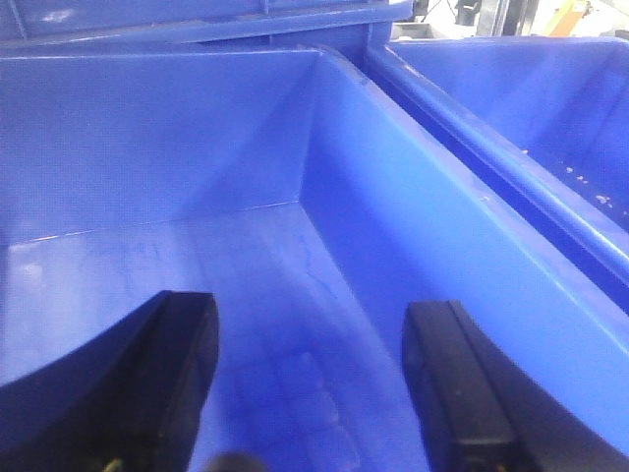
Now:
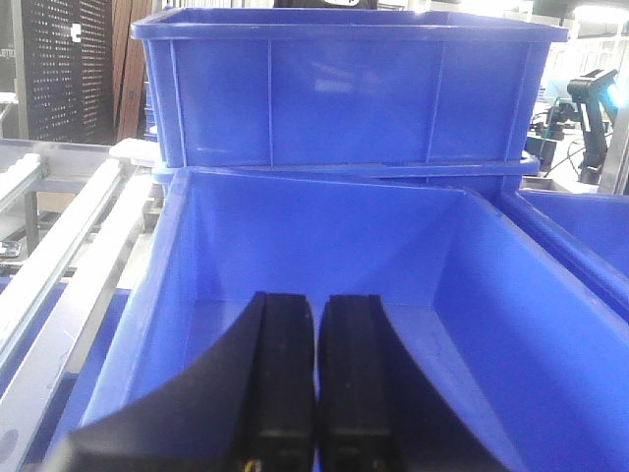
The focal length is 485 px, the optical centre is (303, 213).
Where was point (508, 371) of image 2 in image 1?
[385, 280]
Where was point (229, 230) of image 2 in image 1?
out of view
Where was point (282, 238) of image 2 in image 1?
[75, 147]
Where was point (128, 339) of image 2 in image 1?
out of view
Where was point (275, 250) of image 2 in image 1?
[70, 165]
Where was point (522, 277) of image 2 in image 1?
[395, 165]
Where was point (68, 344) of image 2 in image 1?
out of view
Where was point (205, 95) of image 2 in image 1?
out of view
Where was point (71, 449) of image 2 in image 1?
out of view
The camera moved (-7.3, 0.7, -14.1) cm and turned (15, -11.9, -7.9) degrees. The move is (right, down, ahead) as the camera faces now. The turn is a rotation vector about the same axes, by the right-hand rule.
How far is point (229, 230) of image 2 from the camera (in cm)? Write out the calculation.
Same point in image 1: out of view, so can't triangulate
Depth ≈ 56.7 cm
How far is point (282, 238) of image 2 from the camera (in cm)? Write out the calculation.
Same point in image 1: (75, 147)
Lens distortion: small
With the camera's turn undone = (75, 147) rotated by (-15, 11.9, 7.9) degrees = (192, 253)
Shift in x = 192 - 282 = -90 px
Pixels from centre = 192 - 303 = -111 px
Depth = (focal length * move right - pixels from centre * move ahead) / shift = (485 * (-7.3) - (-111) * (-14.1)) / (-90) = (-3540.5 - 1565.1) / (-90) = -5105.6 / (-90) = 56.7 cm
